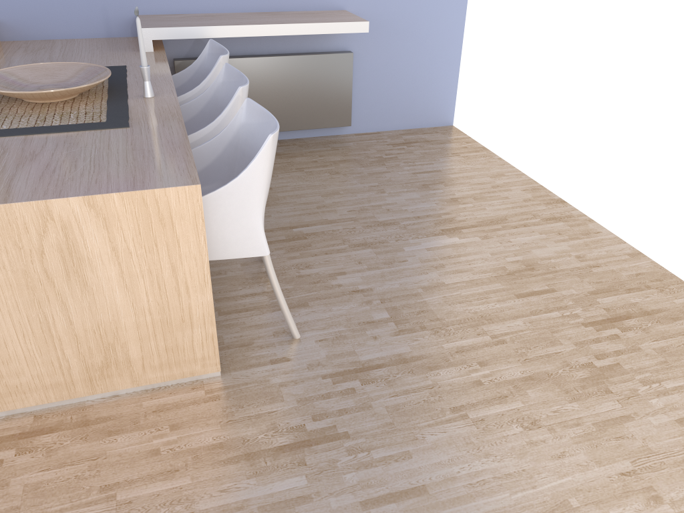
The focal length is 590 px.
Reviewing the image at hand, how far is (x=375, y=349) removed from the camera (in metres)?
2.19

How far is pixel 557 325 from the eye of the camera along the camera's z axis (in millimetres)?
2347

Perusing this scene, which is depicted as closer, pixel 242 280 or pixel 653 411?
pixel 653 411

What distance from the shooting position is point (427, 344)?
7.31 ft

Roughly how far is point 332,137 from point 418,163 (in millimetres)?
734

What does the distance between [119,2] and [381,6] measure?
5.37 feet

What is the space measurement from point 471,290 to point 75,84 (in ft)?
6.22

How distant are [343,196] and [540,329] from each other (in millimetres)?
1443

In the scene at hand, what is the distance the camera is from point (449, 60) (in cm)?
426

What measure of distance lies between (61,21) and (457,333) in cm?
287

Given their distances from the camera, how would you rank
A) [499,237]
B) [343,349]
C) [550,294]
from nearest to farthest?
1. [343,349]
2. [550,294]
3. [499,237]

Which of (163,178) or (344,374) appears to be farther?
(344,374)

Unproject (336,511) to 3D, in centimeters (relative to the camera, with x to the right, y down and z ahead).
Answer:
(-1, 69, 160)

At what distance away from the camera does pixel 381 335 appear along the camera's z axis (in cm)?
227

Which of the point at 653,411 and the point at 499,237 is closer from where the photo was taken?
the point at 653,411

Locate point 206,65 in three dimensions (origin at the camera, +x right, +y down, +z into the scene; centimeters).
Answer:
(-74, -104, 323)

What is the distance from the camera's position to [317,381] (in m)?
2.04

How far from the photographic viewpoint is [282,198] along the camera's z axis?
3.33m

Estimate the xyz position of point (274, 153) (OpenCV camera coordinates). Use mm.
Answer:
(-224, -339, 1958)

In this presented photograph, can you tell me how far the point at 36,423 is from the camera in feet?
6.07

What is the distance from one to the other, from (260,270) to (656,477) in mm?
1689

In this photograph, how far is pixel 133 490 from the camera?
64.8 inches

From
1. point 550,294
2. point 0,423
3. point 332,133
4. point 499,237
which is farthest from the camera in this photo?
point 332,133
